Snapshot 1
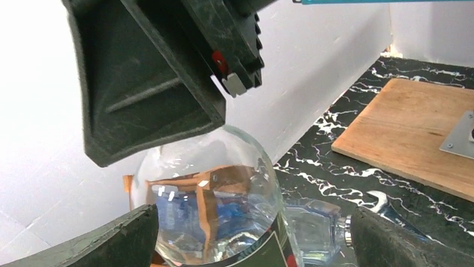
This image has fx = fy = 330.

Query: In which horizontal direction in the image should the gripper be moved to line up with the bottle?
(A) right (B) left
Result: A
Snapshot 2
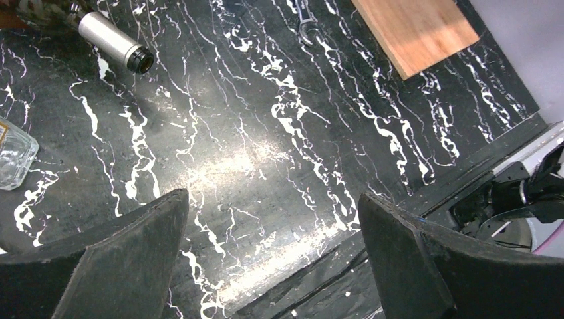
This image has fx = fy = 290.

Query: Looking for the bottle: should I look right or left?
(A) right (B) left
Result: B
